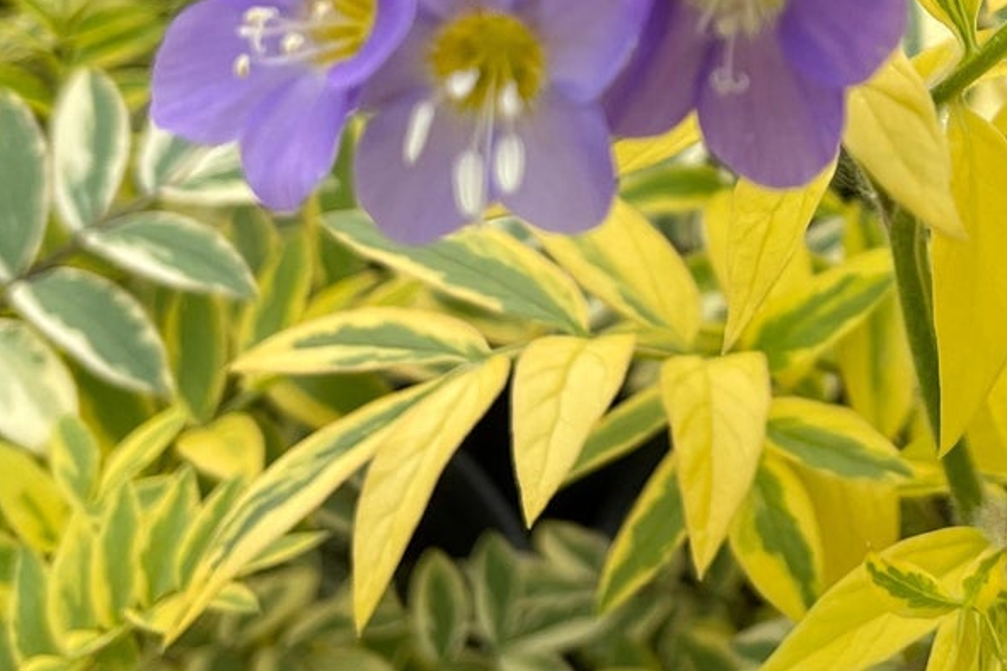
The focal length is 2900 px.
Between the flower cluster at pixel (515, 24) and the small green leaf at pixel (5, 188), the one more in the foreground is the flower cluster.
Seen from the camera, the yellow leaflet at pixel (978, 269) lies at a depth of 20.2 cm.
